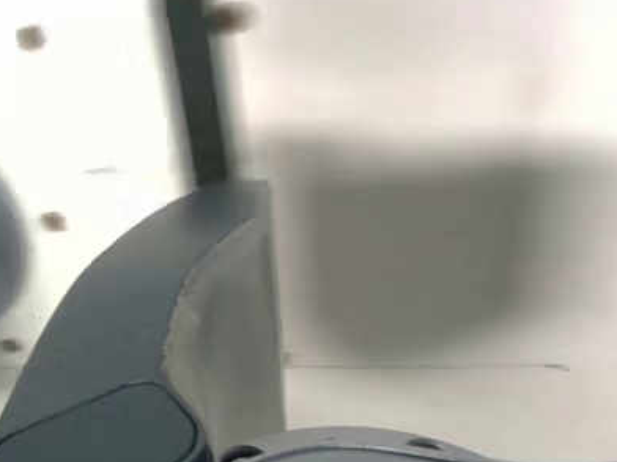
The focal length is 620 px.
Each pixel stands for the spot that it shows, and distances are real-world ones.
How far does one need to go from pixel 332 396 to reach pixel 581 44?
0.536 feet

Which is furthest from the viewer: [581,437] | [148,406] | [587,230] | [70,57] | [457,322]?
[581,437]

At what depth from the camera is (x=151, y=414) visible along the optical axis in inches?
2.71

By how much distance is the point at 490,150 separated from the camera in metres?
0.206

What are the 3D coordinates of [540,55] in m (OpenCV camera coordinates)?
(0.069, -0.053, 0.190)

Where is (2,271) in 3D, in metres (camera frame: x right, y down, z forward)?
(-0.114, 0.015, 0.221)

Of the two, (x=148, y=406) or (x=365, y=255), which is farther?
(x=365, y=255)

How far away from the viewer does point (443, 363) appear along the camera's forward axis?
25.3cm

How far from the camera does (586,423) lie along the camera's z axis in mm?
268

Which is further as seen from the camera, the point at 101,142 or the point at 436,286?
the point at 436,286

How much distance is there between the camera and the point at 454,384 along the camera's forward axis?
258 millimetres

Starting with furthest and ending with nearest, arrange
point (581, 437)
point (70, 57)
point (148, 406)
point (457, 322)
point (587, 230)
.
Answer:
point (581, 437)
point (457, 322)
point (587, 230)
point (70, 57)
point (148, 406)

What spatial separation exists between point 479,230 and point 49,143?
6.01 inches

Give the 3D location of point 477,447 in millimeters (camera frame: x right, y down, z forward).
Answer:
(75, 97, 278)

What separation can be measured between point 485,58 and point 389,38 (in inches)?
1.17

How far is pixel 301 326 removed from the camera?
0.803 ft

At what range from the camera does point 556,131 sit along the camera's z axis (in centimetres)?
20.2

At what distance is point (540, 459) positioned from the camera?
0.924ft

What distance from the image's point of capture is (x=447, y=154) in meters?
0.206

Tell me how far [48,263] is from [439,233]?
14.8 cm

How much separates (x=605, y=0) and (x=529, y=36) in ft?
0.071

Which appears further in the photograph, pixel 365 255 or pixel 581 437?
pixel 581 437

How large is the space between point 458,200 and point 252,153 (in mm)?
72
